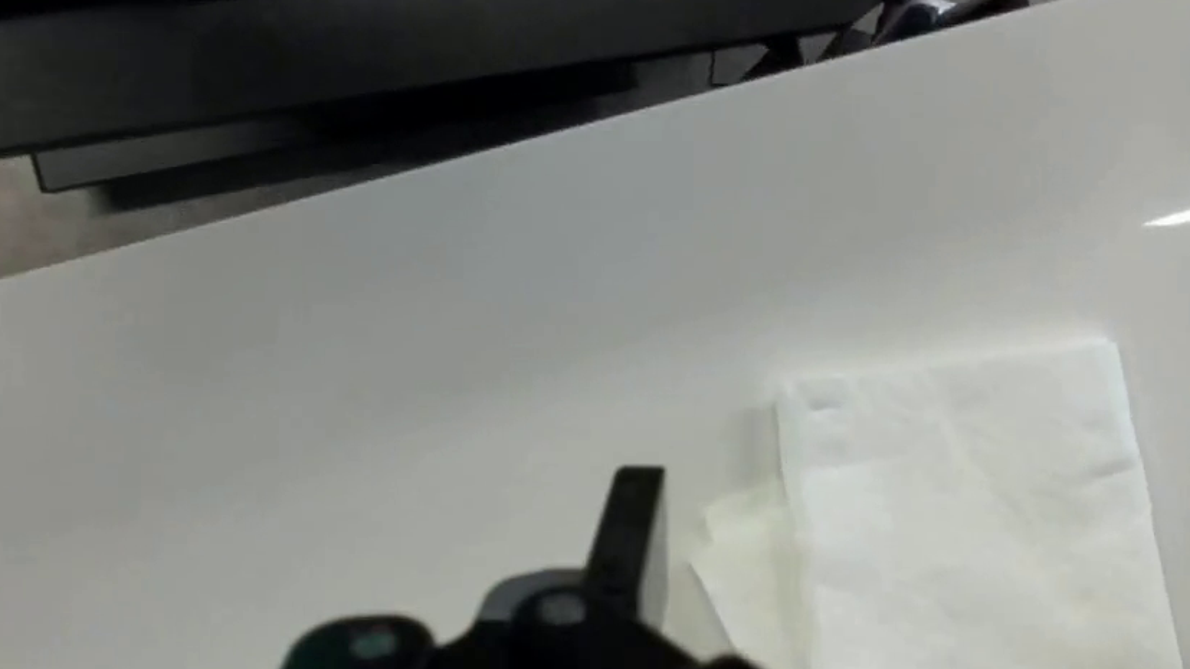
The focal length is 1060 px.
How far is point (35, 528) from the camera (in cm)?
31.3
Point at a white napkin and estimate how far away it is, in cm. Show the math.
Position in the image: (966, 488)
Edges: (805, 583), (1153, 533)
Size in the image = sqrt((1153 - 805)**2 + (583 - 533)**2) = 352 px
Physical size ~ 12.4 cm
Depth = focal length * physical size / size in the image = 1060 * 12.4 / 352 = 37.3 cm
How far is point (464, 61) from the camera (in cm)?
35.5
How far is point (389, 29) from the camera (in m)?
0.350
